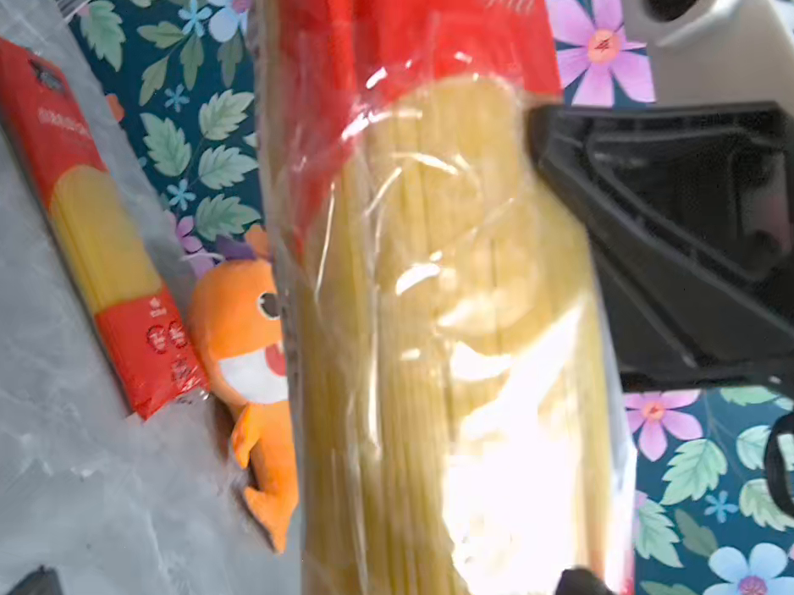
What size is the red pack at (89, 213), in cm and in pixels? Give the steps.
Physical size ≈ 28.0 cm
Opposite edges: (12, 43), (173, 399)
Size in the image = √((173 − 12)² + (399 − 43)²) = 391 px
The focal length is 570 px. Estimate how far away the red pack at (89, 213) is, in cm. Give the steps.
Distance from the camera = focal length × physical size / size in the image = 570 × 28.0 / 391 = 40.8 cm
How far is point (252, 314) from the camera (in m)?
0.460
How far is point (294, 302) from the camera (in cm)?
11.4
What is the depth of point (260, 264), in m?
0.488
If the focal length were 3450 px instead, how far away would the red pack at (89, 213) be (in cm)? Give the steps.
Distance from the camera = focal length × physical size / size in the image = 3450 × 28.0 / 391 = 247.1 cm
